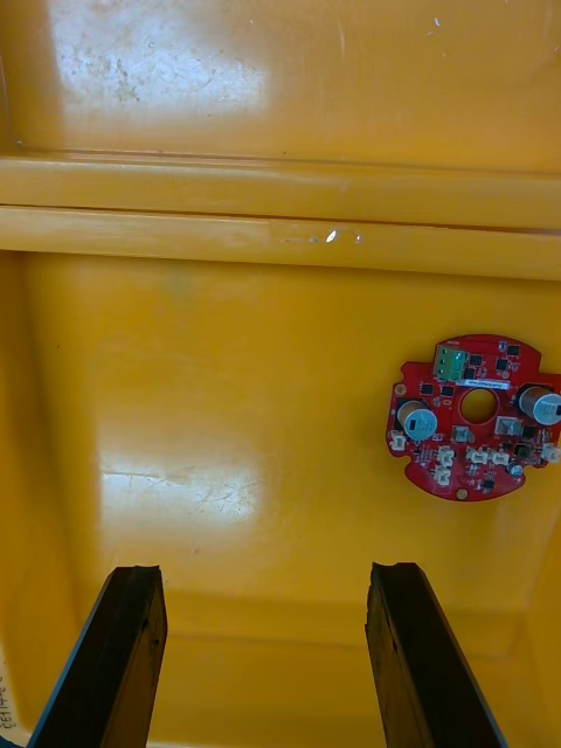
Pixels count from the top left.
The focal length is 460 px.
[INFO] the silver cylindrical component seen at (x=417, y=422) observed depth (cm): 22.3
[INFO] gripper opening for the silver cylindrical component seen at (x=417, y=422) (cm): 2.1
